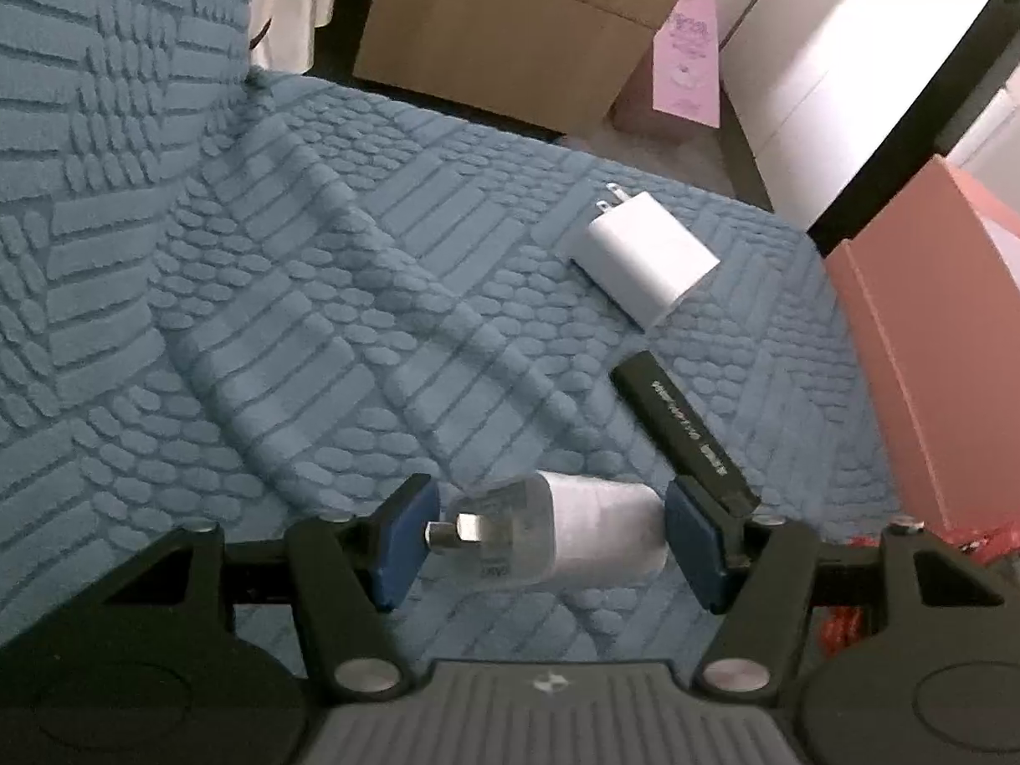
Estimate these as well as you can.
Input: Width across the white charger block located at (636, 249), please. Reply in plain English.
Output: Probably around 5.2 cm.
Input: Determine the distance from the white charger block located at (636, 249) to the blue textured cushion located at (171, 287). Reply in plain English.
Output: Straight line: 19.7 cm.
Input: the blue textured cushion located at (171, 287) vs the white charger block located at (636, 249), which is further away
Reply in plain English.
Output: The white charger block, it's more distant.
